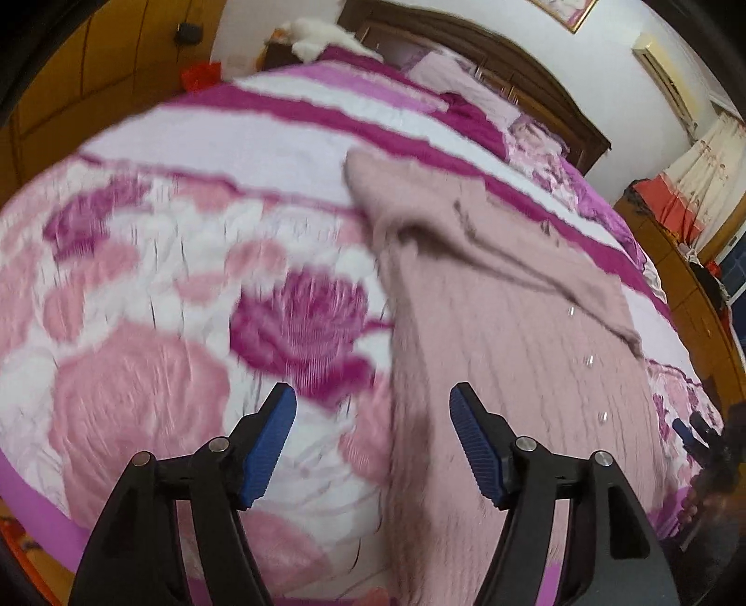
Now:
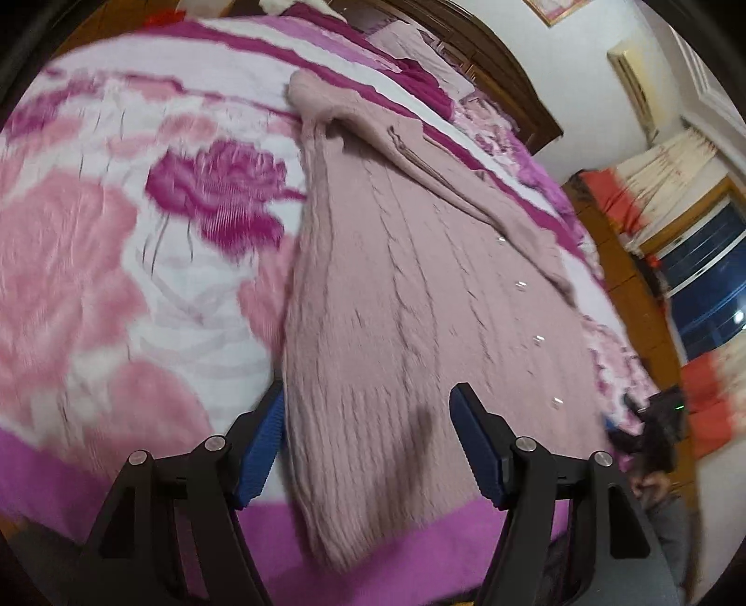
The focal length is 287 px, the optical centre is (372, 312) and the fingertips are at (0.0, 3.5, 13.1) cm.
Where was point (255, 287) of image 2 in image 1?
[353, 436]
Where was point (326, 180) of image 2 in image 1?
[408, 303]
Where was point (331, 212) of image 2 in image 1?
[417, 337]
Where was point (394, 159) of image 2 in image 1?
[466, 255]
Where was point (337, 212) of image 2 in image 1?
[422, 336]
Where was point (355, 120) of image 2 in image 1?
[425, 223]
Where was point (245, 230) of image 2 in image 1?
[339, 380]
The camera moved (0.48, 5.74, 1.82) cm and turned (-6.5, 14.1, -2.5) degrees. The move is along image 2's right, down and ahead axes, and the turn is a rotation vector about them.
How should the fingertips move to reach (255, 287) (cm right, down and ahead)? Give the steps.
In image 1: (353, 436)
Lens distortion: too large to triangulate
Depth ~ 11.2 cm
Right of the camera ~ -4.9 cm
Down from the camera ~ -1.0 cm
Offset = (right, down, depth) - fingertips = (-4.9, -1.0, 11.2) - (0.0, 3.5, 13.1) = (-4.9, -4.5, -1.9) cm
Is that point where the fingertips would close? no
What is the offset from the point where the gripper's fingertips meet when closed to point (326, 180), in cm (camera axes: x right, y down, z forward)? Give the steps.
In image 1: (408, 303)
Lens distortion: too large to triangulate
Depth ~ 15.8 cm
Right of the camera ~ -2.8 cm
Down from the camera ~ -7.9 cm
Offset = (right, down, depth) - fingertips = (-2.8, -7.9, 15.8) - (0.0, 3.5, 13.1) = (-2.8, -11.4, 2.7) cm
Is that point where the fingertips would close? no
